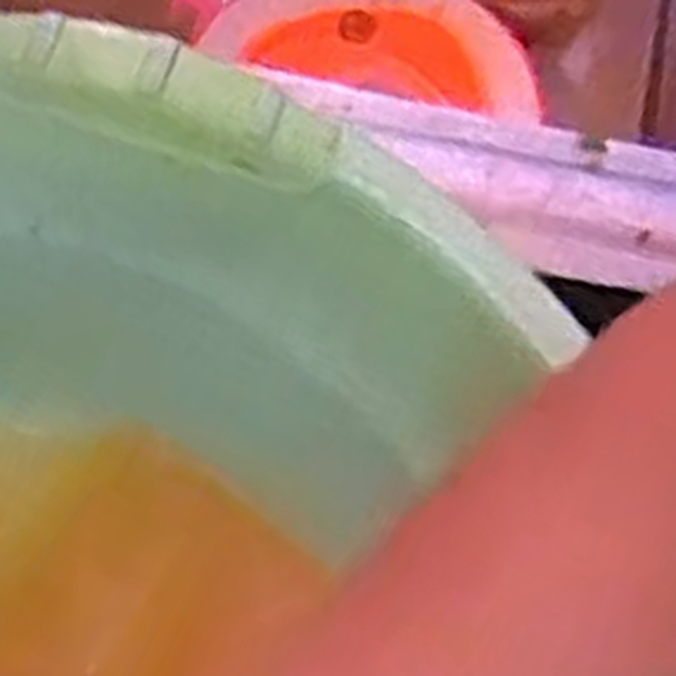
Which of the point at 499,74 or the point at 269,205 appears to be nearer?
the point at 269,205

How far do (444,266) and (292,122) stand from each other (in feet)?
0.204

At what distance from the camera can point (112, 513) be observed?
0.543 meters

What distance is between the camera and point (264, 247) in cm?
46.2

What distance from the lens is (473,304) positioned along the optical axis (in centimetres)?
42.7

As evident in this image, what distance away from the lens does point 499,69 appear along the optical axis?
690 millimetres

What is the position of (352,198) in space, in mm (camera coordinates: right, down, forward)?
(4, -42, 428)

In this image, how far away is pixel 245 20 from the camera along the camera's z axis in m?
0.718

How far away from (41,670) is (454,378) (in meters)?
0.182

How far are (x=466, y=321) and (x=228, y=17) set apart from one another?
34.0 cm

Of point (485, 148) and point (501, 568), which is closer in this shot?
point (501, 568)

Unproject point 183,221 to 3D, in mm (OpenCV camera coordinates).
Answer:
(-50, -37, 464)

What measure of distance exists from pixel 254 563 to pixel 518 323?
0.148m

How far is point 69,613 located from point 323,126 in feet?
0.671

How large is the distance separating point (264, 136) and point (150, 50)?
42 millimetres

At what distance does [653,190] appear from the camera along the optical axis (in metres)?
0.463

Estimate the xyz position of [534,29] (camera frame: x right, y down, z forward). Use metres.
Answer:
(0.102, -0.159, 0.741)

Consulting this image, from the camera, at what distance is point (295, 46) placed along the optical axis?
691 millimetres

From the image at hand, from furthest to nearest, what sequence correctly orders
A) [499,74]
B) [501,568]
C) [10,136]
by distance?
1. [499,74]
2. [10,136]
3. [501,568]

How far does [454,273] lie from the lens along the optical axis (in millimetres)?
425

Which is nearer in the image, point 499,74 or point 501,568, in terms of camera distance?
point 501,568

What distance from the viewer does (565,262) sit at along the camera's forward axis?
457mm

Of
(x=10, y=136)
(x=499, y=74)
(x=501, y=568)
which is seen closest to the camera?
(x=501, y=568)
